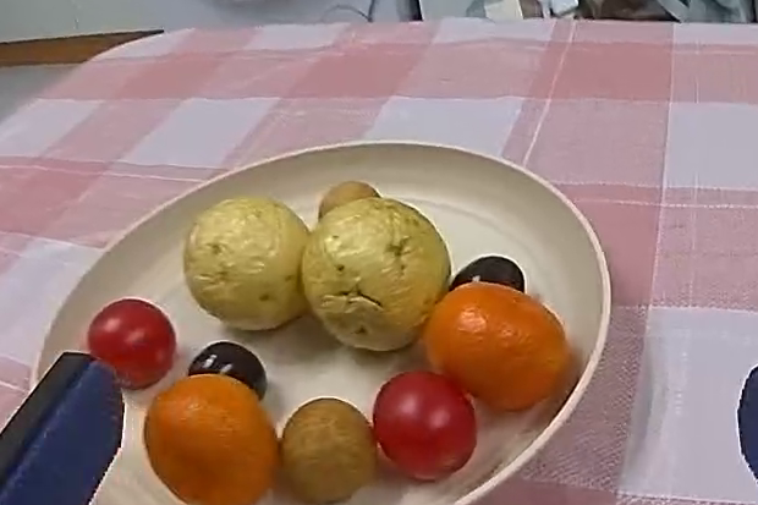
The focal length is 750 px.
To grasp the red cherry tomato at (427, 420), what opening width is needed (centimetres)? 2.7
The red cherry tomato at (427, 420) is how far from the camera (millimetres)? 187
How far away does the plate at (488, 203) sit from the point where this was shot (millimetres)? 291
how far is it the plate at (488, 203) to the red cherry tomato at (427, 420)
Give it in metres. 0.118
